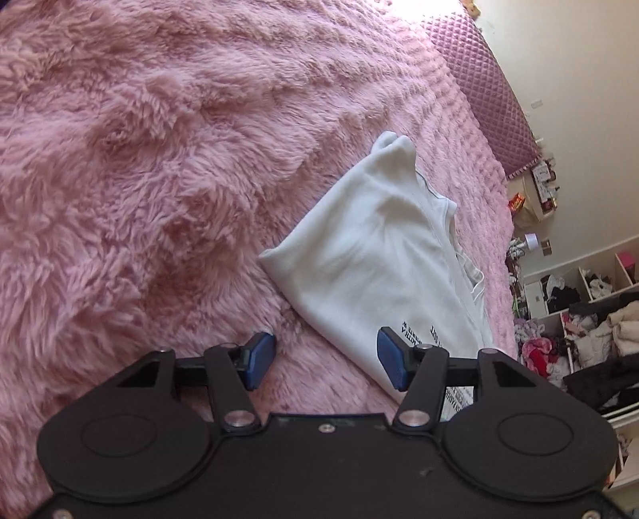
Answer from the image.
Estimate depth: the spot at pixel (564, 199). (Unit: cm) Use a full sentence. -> The z-distance from the camera to the spot at pixel (564, 199) is 186.6 cm.
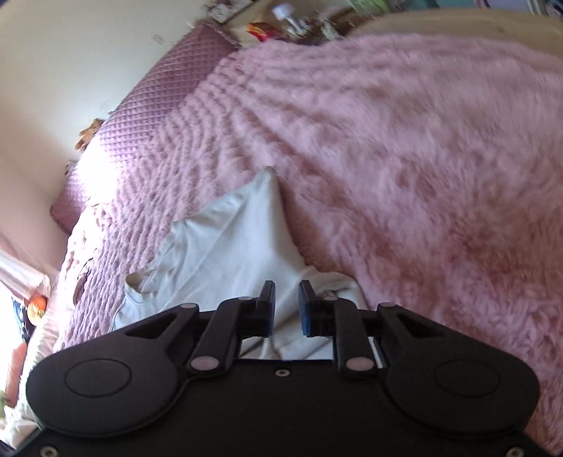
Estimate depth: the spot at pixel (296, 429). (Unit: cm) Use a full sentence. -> The z-distance from the camera to the spot at pixel (296, 429) is 3.7 cm.
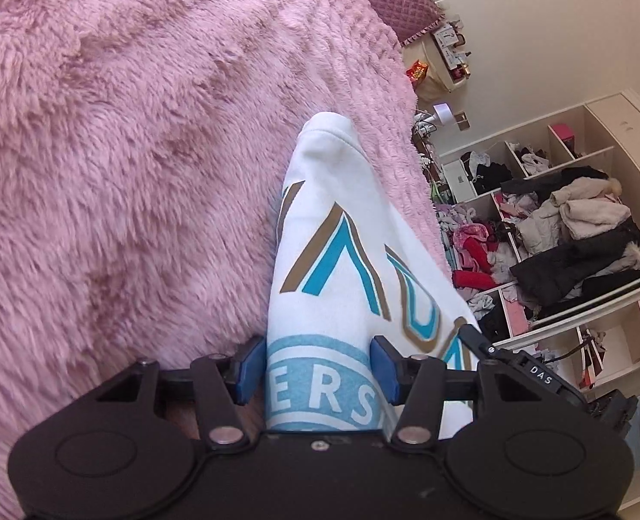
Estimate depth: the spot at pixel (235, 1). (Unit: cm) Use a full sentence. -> The z-distance from the camera to the spot at pixel (235, 1) is 21.3 cm.
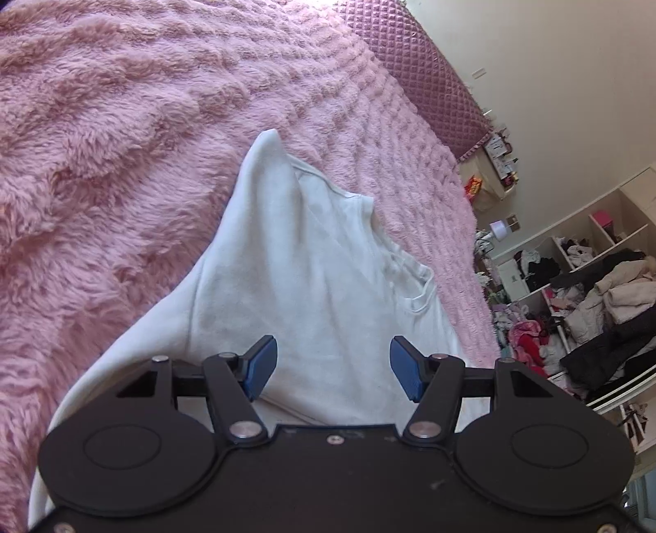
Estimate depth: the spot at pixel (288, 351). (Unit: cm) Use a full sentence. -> The z-distance from the camera to the spot at pixel (288, 351) is 18.0 cm.
